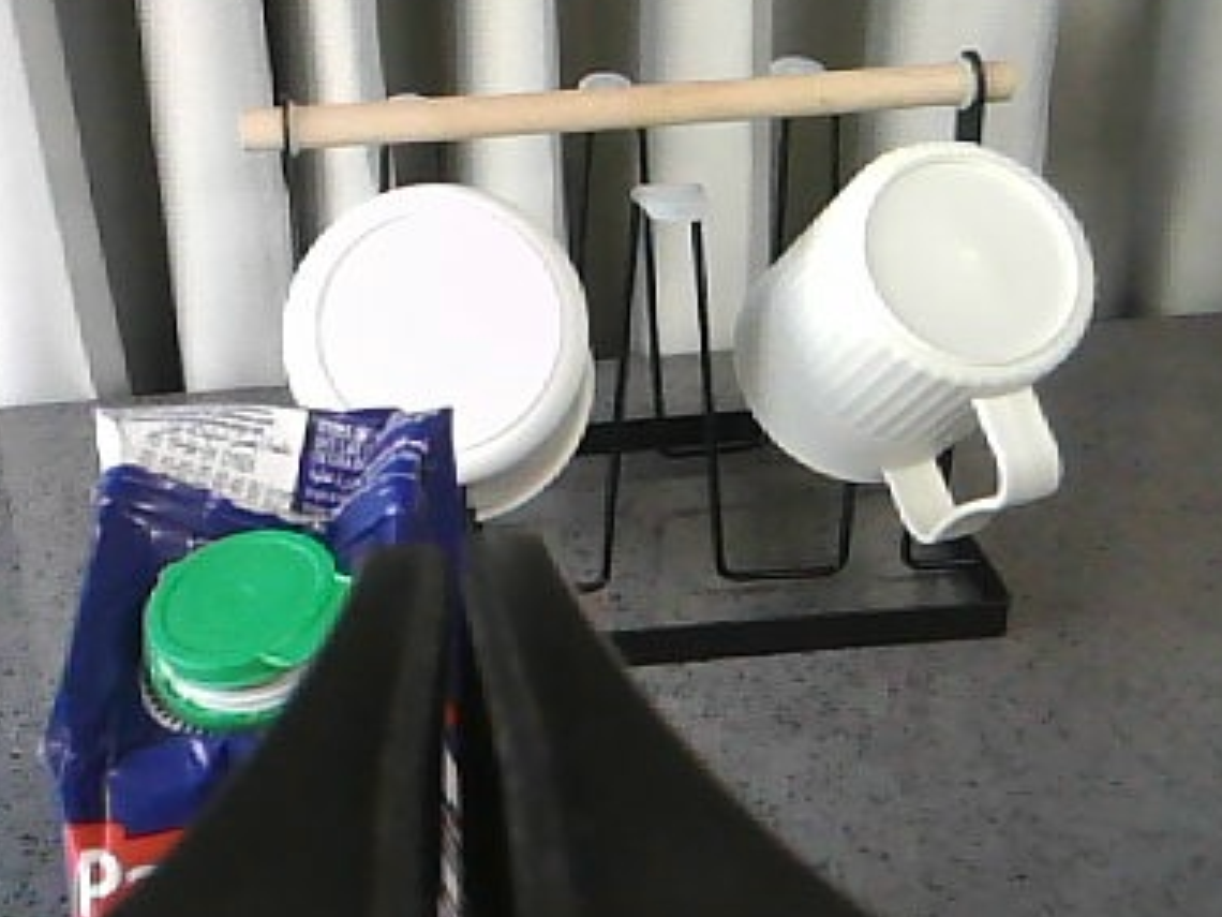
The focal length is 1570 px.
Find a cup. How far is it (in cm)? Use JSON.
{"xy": [902, 329], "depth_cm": 43.1}
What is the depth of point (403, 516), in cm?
25.7
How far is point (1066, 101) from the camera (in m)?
0.690
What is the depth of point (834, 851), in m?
0.440
